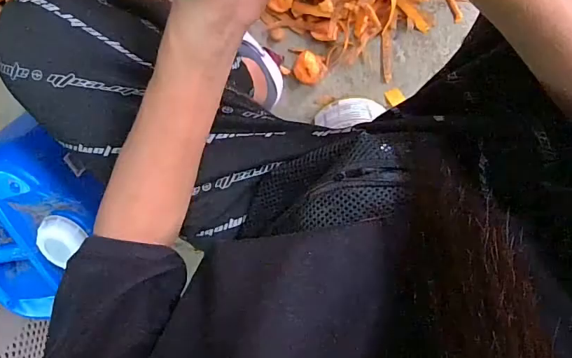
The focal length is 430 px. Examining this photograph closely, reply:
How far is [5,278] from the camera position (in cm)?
54.3

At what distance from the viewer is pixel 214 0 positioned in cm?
21.7

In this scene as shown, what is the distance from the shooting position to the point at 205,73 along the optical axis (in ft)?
0.842

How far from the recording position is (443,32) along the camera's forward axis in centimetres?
63.8

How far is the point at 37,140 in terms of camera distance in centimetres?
43.7

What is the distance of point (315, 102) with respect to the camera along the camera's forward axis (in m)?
0.717

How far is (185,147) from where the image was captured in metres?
0.291

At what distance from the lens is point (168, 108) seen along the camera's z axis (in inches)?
10.28
